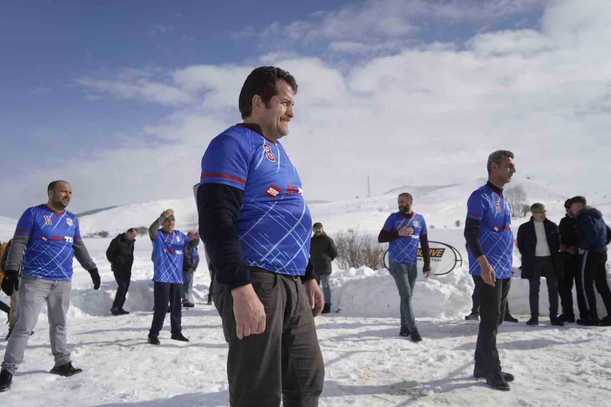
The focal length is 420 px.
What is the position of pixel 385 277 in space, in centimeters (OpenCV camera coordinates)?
(175, 164, 933)

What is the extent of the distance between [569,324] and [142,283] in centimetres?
928

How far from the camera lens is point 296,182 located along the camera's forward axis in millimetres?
2084

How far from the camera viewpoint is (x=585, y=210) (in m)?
6.89

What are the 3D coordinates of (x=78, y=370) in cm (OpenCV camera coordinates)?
(-249, 182, 463)

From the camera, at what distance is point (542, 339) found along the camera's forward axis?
5836mm

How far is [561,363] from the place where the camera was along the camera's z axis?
4727 mm

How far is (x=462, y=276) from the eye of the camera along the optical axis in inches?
360

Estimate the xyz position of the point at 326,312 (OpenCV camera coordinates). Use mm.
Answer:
(450, 2313, 8984)

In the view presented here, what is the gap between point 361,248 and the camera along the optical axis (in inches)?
647

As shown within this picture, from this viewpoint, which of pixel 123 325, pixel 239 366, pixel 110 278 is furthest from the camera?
pixel 110 278

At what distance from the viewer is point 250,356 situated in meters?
1.74

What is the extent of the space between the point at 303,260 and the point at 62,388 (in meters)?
3.51

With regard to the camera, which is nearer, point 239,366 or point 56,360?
point 239,366

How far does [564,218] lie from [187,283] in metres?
8.16

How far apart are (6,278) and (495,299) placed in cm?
496

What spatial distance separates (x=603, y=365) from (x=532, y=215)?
3.21 meters

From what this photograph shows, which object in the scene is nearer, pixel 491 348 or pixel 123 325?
pixel 491 348

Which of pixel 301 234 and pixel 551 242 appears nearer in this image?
pixel 301 234

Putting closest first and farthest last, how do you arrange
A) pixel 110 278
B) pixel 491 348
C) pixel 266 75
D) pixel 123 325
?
pixel 266 75, pixel 491 348, pixel 123 325, pixel 110 278

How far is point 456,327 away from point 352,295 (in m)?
2.87

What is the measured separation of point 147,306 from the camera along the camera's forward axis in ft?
34.3

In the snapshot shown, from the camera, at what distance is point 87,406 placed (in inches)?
144
